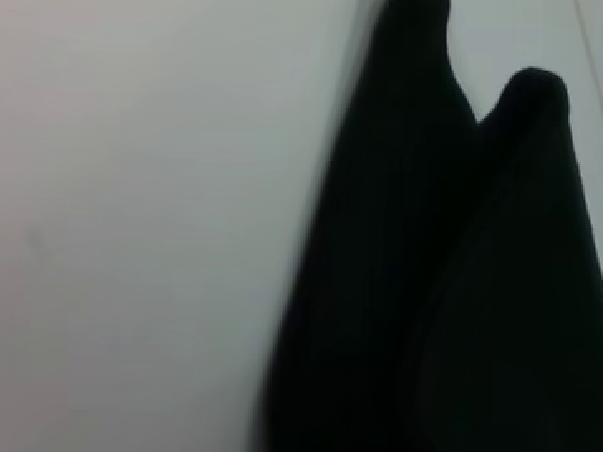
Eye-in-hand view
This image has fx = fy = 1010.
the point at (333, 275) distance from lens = 18.6 cm.
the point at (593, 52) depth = 37.7 cm.
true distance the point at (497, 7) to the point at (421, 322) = 12.4 cm.
